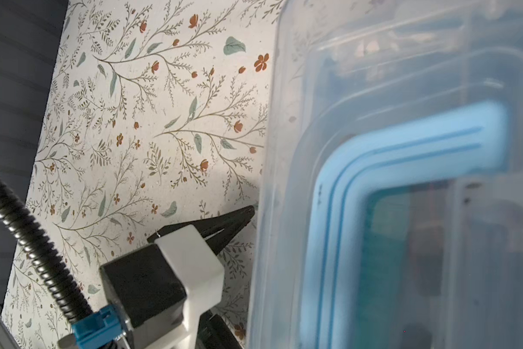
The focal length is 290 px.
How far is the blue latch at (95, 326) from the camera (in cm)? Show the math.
Real size ≈ 1.3 cm
Edges: (89, 315), (105, 343)
Apparent size = √((105 - 89)² + (343 - 315)²) = 32 px
Distance from the camera = focal length × real size / apparent size = 290 × 1.3 / 32 = 11.8 cm
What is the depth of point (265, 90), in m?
0.273
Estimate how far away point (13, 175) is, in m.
0.591
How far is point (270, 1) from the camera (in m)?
0.280
